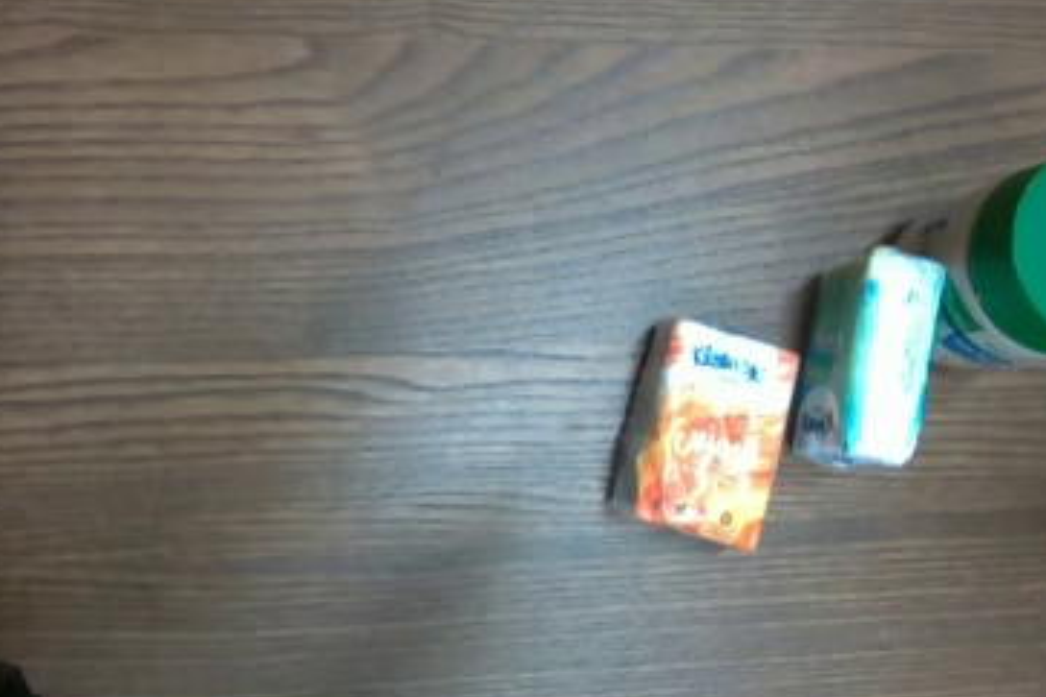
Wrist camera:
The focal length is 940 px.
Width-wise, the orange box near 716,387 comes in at 55 millimetres.
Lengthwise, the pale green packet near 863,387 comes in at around 76 millimetres.
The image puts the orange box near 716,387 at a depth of 337 millimetres.
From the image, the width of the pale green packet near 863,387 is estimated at 44 millimetres.
